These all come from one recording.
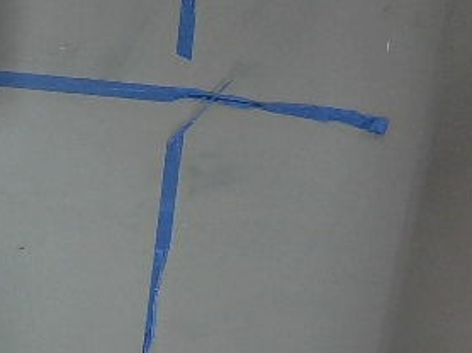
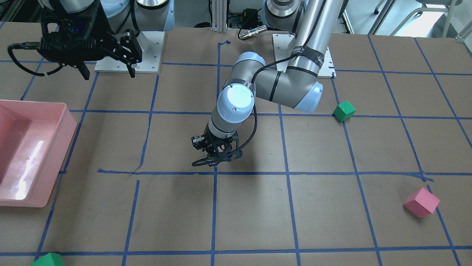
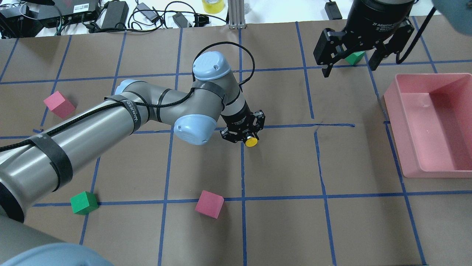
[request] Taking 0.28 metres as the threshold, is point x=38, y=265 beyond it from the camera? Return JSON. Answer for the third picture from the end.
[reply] {"estimate": true}
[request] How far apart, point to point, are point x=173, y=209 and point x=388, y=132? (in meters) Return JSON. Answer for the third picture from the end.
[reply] {"estimate_m": 0.145}
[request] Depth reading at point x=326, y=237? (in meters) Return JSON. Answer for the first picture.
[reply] {"estimate_m": 0.529}
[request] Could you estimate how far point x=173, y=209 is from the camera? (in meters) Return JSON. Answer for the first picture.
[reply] {"estimate_m": 0.510}
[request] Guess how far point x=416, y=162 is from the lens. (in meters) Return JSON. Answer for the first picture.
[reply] {"estimate_m": 0.532}
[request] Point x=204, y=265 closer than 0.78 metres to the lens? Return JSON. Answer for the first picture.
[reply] {"estimate": true}
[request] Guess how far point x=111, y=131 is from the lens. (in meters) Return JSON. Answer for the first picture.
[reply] {"estimate_m": 0.497}
